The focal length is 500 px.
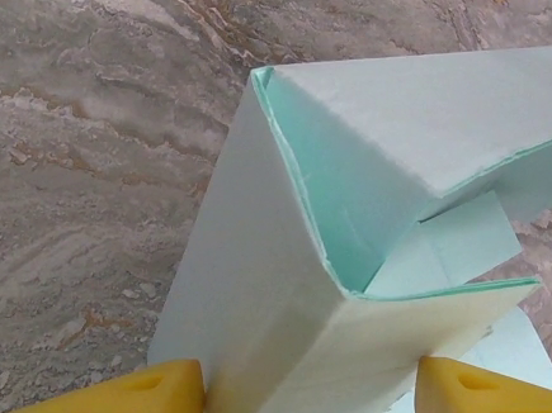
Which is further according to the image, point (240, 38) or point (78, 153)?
point (240, 38)

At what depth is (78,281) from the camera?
0.148m

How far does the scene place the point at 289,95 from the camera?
0.083 m

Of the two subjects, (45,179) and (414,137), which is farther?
(45,179)

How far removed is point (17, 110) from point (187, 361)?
108 mm

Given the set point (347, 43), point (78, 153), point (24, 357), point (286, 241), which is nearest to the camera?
point (286, 241)

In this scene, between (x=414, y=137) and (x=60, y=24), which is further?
(x=60, y=24)

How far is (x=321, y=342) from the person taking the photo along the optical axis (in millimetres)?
70

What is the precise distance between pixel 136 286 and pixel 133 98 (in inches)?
2.68

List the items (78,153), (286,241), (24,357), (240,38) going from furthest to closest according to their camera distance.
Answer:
(240,38), (78,153), (24,357), (286,241)

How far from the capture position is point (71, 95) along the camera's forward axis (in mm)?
167

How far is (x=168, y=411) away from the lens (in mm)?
75

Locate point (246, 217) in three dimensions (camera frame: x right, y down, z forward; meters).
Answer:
(-0.005, 0.002, 0.087)

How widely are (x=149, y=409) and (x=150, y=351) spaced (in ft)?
0.259

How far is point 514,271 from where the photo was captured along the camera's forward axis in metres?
0.281

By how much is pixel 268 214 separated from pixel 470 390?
0.134 ft

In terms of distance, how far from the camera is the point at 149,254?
16.3 cm

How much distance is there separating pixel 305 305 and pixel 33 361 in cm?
9.8

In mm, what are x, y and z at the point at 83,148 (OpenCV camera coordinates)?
(-62, -19, 163)

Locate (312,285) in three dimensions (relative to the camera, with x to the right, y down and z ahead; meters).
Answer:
(0.005, 0.011, 0.068)

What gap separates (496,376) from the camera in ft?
0.256

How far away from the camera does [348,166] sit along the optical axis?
7.6cm

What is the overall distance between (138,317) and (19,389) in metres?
0.036
